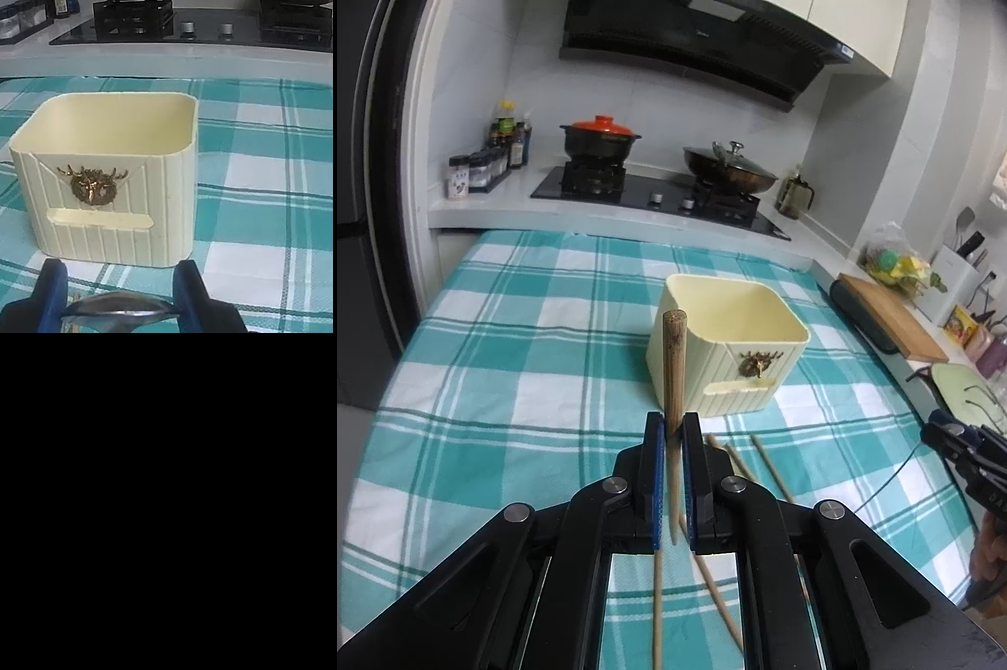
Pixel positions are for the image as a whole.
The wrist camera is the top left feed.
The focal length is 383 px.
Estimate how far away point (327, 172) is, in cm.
43.4
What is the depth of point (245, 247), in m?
0.353
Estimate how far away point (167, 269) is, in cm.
34.4
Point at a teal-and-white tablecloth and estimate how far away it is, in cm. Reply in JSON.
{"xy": [311, 236], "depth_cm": 35.0}
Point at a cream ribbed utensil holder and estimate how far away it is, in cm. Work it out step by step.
Pixel: (113, 173)
Edges: (18, 177), (196, 180)
Span in pixels = √((196 − 18)² + (180 − 177)²) = 178 px
True span ≈ 15.0 cm
Depth = focal length × true span ÷ span in pixels = 383 × 15.0 ÷ 178 = 32.3 cm
